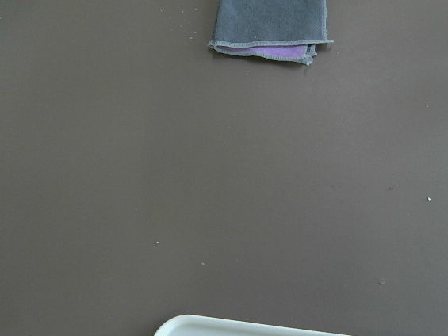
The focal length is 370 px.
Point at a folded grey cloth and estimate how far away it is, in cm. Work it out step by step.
Position in the image: (269, 27)
Endpoints: (212, 32), (327, 32)
Size in the image = 327 - 212 = 115 px
Actual size ~ 13.2 cm
Distance = focal length * actual size / size in the image = 370 * 13.2 / 115 = 42.5 cm
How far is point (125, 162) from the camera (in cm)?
39.9
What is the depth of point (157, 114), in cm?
41.1
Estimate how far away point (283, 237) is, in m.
0.365
